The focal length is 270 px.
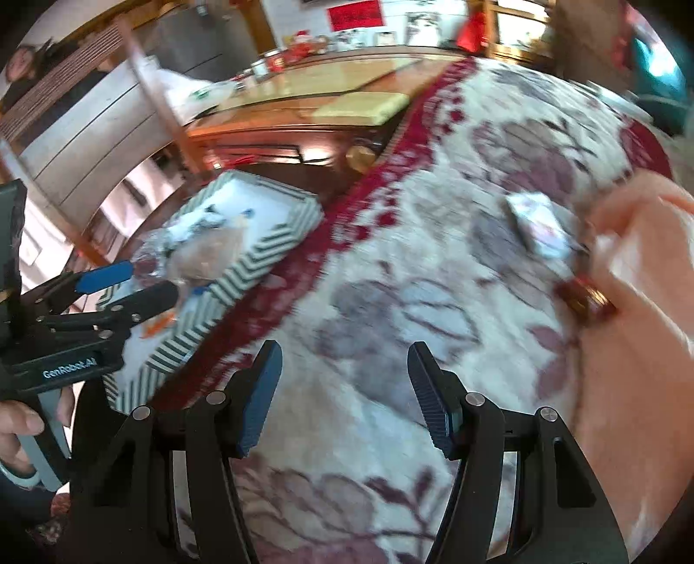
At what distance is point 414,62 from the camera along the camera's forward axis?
2.364ft

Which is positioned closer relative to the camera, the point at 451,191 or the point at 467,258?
the point at 467,258

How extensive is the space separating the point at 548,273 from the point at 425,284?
142mm

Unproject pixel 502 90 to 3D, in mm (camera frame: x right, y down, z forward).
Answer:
(262, -320, 296)

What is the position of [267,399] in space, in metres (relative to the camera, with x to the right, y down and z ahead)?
(-0.029, 0.044, 0.091)

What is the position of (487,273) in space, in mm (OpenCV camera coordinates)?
(137, -10, 229)

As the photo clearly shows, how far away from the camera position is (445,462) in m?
0.154

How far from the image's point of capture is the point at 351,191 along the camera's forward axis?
1.178 ft

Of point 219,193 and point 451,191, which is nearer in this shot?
point 451,191

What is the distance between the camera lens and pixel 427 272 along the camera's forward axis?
0.244 meters

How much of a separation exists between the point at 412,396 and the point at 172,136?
63.0 cm

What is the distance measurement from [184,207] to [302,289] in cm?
26.5

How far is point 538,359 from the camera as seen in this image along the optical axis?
0.590 ft

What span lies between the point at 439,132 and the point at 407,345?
1.116 feet

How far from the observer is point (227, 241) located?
0.886 feet

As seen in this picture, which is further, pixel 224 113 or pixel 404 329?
pixel 224 113

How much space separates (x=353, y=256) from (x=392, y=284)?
0.182 feet

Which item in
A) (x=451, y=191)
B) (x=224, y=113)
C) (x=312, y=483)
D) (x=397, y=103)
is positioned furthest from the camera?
(x=224, y=113)

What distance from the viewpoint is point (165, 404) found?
0.748 feet

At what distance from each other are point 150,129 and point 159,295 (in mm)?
512

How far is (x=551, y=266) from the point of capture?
0.738 feet

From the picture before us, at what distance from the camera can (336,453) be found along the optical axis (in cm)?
17.2

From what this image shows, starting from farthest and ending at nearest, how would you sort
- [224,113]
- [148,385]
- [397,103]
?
[224,113], [397,103], [148,385]
